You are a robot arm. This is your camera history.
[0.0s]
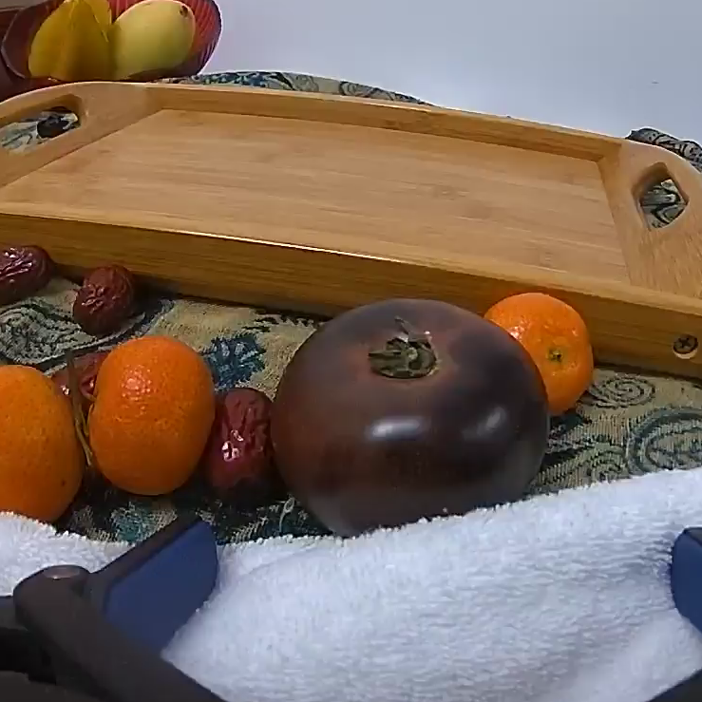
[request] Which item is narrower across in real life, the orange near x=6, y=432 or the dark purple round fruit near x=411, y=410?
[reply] The orange
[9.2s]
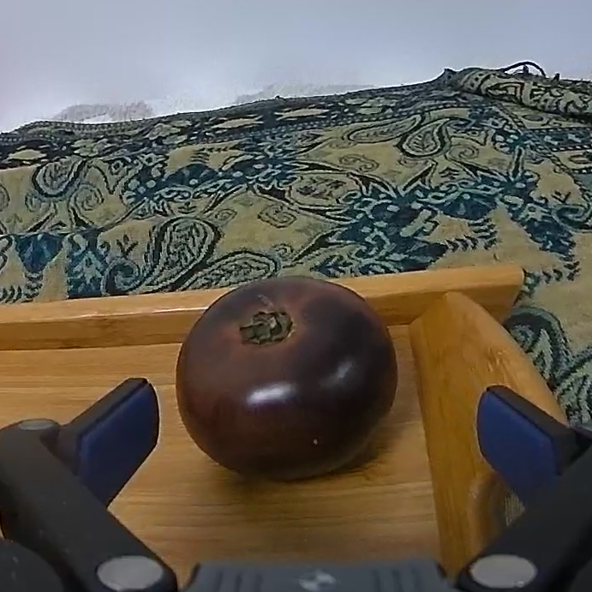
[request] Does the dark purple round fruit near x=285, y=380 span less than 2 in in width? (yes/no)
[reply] No
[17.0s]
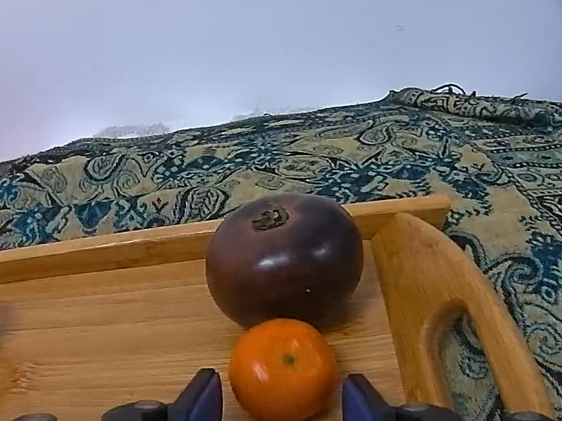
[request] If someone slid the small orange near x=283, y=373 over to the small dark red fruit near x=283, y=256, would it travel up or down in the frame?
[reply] Up
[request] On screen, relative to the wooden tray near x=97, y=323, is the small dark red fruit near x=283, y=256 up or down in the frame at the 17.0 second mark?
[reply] Up
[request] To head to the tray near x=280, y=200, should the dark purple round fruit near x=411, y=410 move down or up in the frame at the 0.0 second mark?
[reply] Up
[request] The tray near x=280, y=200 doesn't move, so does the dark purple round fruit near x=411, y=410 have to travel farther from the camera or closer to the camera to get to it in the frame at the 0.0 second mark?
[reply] Farther
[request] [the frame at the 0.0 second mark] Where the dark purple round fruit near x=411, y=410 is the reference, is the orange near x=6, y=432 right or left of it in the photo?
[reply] Left
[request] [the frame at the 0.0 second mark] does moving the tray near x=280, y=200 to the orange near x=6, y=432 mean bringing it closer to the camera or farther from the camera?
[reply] Closer
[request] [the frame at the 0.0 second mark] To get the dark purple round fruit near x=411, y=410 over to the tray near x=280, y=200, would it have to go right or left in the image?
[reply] Left
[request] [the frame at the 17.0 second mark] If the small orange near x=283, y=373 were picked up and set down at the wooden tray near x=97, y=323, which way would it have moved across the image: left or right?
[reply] Left
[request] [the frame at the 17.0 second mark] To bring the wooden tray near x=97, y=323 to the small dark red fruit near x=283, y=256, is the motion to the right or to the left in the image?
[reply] Right
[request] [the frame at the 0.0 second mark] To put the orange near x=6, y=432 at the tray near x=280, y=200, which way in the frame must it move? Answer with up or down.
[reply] Up
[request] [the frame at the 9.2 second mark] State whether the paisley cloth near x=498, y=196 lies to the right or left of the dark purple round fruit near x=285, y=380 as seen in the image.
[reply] Right
